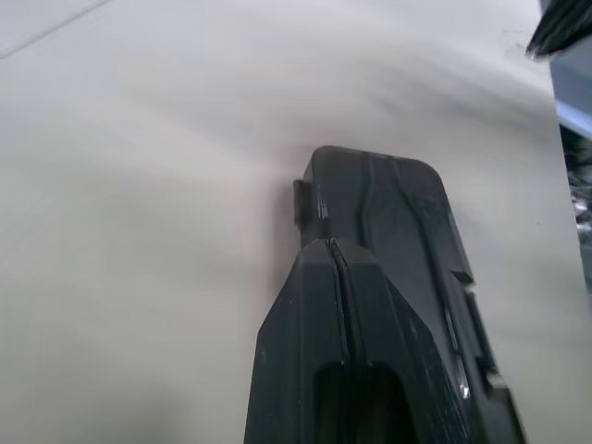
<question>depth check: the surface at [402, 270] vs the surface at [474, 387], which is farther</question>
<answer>The surface at [402, 270]</answer>
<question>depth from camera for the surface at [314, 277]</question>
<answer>Roughly 2.7 in</answer>
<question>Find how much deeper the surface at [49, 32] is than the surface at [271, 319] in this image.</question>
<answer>Roughly 5.9 in</answer>
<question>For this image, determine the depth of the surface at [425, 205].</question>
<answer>Roughly 7.2 in</answer>
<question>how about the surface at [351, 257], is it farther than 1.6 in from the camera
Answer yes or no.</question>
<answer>Yes</answer>
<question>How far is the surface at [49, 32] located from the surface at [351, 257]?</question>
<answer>Roughly 9.6 in</answer>
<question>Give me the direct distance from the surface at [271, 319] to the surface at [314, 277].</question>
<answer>Roughly 0.5 in</answer>
